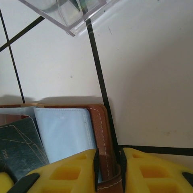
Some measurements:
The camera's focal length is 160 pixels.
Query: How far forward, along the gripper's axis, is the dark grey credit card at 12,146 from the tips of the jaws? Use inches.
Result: 1.3 inches.
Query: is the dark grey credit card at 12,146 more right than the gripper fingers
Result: No.
